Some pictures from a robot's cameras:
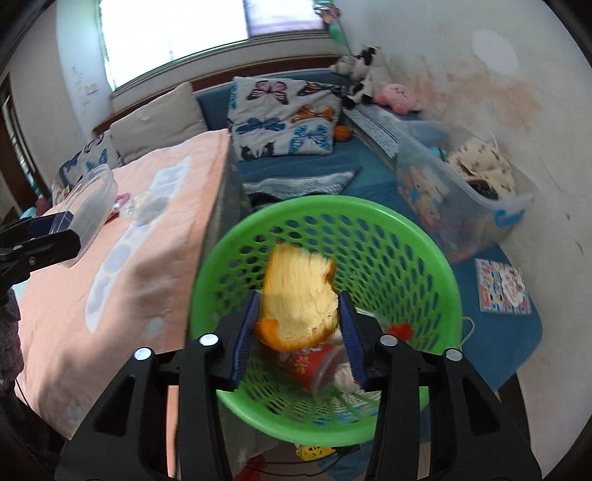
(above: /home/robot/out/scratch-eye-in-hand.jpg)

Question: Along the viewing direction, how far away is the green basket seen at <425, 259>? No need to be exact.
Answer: ~22 cm

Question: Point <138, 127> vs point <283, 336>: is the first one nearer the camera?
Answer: no

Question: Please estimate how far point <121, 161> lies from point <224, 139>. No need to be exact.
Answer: ~109 cm

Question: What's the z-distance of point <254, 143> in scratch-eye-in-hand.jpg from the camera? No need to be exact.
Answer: ~102 cm

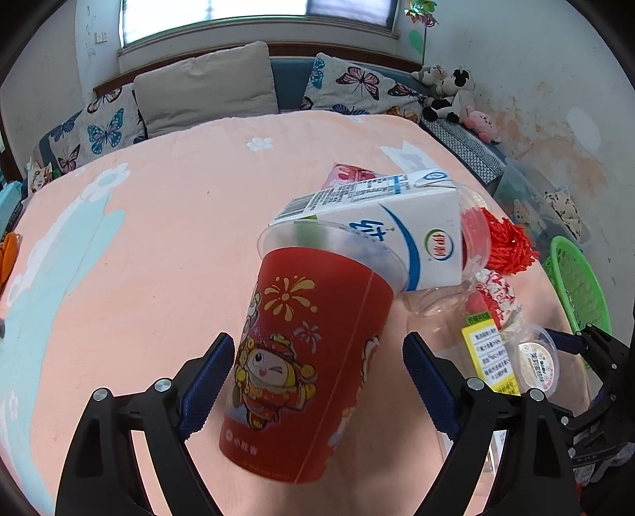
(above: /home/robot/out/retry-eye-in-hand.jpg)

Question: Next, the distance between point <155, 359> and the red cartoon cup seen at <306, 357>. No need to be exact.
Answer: ~12 cm

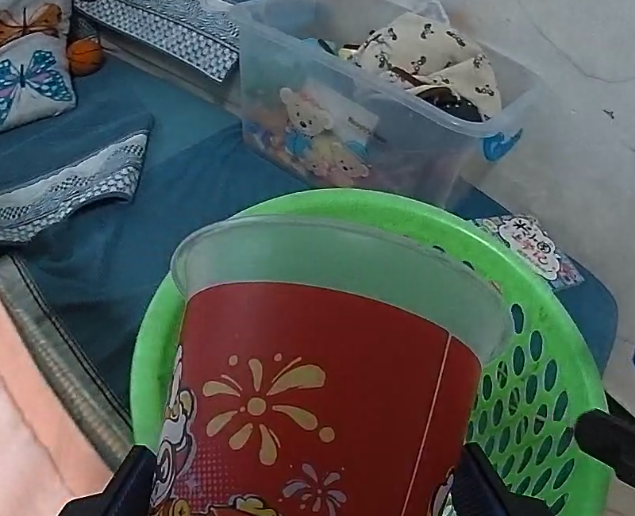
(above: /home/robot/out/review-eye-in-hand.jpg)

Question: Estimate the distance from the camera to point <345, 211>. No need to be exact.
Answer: ~31 cm

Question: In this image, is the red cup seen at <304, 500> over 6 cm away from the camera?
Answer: yes

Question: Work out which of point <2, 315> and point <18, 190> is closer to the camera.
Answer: point <2, 315>

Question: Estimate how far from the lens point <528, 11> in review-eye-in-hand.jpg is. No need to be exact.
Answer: ~66 cm

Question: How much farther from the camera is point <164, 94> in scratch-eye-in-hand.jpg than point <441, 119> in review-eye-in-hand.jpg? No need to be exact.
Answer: 64 cm

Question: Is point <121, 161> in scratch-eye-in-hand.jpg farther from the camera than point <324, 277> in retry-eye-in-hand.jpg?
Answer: yes

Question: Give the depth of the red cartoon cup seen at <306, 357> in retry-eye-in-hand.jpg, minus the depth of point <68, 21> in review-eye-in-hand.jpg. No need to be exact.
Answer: -84 cm

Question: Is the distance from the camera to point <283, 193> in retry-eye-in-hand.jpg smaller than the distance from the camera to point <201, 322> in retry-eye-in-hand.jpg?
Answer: no

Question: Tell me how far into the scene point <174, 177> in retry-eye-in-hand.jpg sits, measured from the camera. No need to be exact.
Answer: ~26 cm

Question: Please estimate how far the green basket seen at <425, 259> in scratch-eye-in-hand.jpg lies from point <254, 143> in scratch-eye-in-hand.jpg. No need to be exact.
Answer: ~100 cm

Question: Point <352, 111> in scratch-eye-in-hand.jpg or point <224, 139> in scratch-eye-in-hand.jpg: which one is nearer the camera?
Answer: point <224, 139> in scratch-eye-in-hand.jpg

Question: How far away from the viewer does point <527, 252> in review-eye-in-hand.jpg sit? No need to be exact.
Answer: ~77 cm

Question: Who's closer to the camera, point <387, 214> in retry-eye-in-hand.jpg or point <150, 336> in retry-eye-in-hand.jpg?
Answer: point <387, 214> in retry-eye-in-hand.jpg

